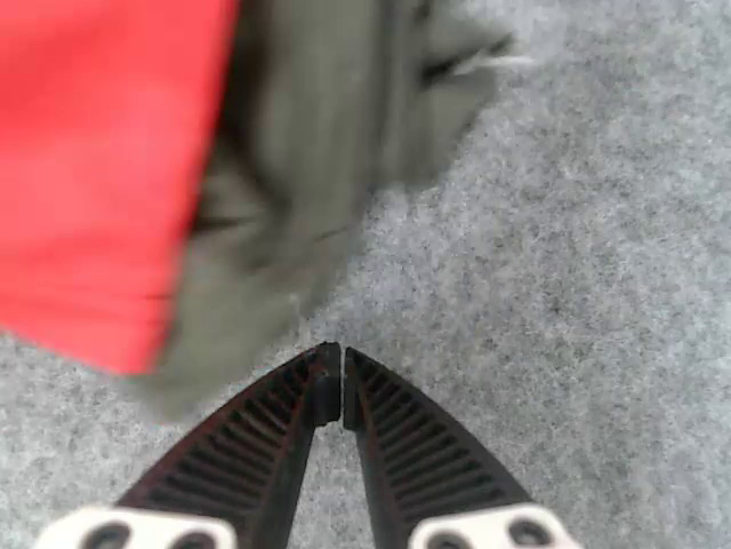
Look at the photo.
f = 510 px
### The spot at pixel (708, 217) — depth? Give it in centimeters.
14.3 centimeters

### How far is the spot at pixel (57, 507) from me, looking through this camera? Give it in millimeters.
136 millimeters

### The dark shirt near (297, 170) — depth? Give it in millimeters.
129 millimeters

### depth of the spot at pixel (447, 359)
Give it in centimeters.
13.9 centimeters

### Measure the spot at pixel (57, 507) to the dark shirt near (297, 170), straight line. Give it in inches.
4.3 inches

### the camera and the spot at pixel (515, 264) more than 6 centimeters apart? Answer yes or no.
yes

